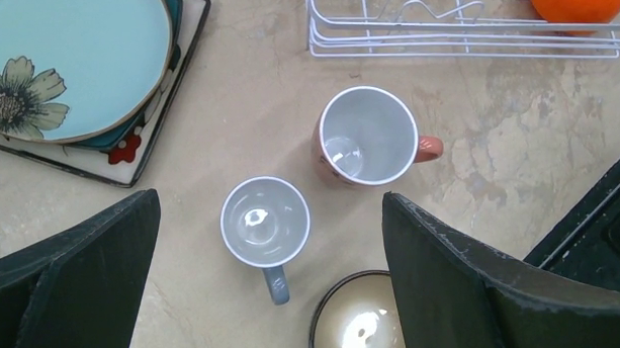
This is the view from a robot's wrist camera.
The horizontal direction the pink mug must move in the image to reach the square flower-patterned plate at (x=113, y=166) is left.
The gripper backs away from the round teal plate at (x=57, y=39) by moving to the right.
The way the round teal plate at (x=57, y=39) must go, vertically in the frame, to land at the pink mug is down.
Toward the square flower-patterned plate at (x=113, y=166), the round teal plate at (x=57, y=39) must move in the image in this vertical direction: down.
